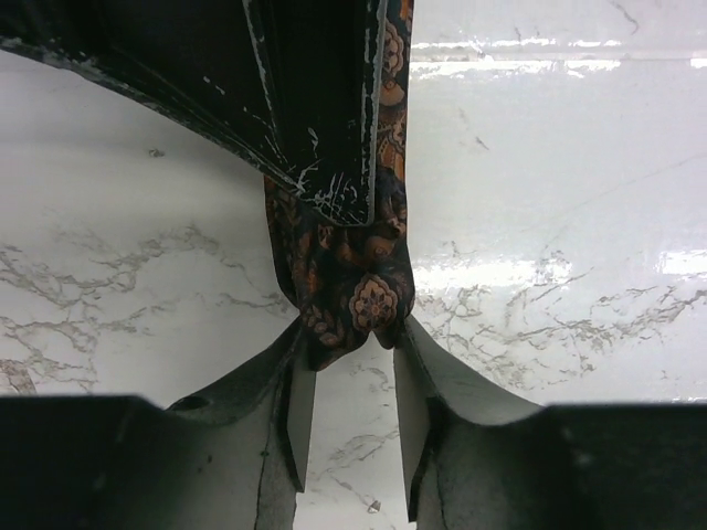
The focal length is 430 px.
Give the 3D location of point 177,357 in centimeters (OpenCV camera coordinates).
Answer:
(-7.0, 3.4, 16.5)

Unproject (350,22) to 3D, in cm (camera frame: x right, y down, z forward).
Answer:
(-0.2, -4.9, 8.6)

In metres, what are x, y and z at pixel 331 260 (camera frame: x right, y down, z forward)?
(-0.008, -0.002, 0.127)

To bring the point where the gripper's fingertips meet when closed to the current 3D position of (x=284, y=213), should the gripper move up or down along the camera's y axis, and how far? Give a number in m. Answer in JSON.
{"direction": "up", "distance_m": 0.036}

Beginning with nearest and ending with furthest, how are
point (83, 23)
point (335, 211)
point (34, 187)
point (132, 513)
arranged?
point (132, 513)
point (83, 23)
point (335, 211)
point (34, 187)

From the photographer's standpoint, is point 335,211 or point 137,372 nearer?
point 335,211

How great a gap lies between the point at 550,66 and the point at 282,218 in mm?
103

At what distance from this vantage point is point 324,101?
0.326ft

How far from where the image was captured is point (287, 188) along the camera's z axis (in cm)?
11.9

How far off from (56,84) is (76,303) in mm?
76

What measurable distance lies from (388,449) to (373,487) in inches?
0.75

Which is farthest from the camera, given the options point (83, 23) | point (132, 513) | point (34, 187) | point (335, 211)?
point (34, 187)

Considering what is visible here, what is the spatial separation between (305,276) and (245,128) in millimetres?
46

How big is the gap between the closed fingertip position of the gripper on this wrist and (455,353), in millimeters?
45

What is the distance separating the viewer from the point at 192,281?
0.158 m

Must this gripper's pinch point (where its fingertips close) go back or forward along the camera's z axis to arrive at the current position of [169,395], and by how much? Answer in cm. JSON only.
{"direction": "forward", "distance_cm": 1.9}

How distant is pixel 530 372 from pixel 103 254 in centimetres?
16.7

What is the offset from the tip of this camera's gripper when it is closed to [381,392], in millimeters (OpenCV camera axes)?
(10, 31, 21)

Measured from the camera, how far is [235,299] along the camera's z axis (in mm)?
160

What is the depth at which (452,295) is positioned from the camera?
0.531ft

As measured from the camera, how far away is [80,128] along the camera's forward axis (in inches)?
5.69

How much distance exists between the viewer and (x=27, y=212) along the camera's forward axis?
0.150m

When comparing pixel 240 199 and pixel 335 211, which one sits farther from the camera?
pixel 240 199

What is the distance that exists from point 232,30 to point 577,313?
0.149m

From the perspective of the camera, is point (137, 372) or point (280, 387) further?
point (137, 372)

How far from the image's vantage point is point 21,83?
0.141 m

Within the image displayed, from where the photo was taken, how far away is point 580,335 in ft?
0.549
